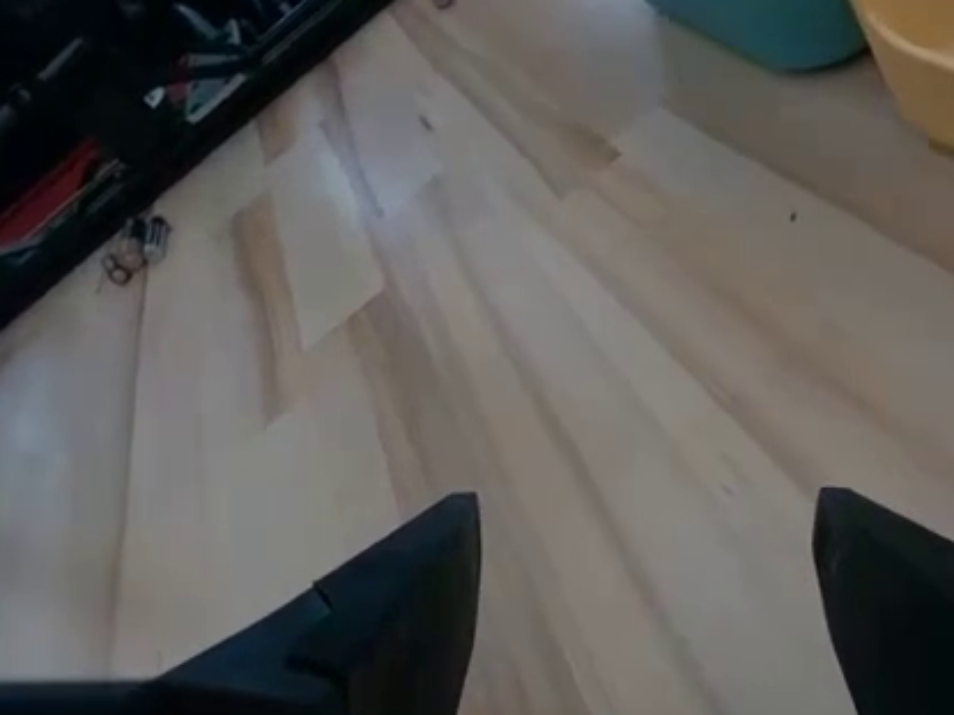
In the left-right direction, the teal bin located at 773,14 is displaced from the claw by 0.047 m to the right.
For the arm to point straight at the teal bin located at 773,14, its up/down shift in the gripper's own frame is 0.080 m up.
Along the tool axis, the teal bin located at 773,14 sits beyond the tool tip by 0.137 m.
